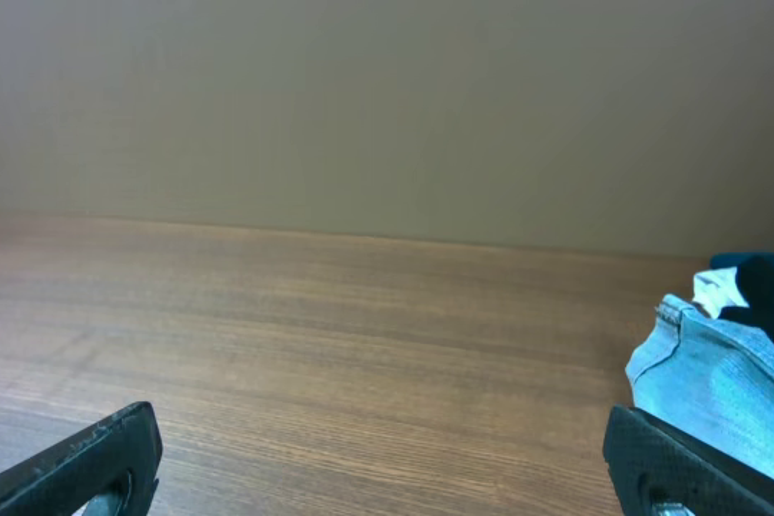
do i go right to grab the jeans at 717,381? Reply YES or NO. YES
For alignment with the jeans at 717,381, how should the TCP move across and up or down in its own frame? right: 0.200 m; down: 0.118 m
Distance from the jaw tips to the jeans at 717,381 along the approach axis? 0.157 m
